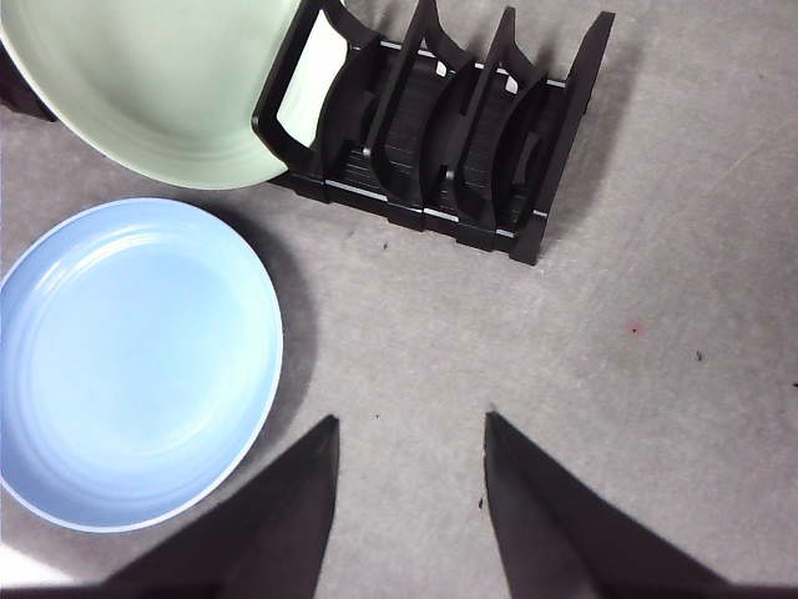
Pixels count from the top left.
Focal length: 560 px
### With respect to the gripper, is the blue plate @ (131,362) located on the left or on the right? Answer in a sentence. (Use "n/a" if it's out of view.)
Relative to my fingers, the blue plate @ (131,362) is on my left.

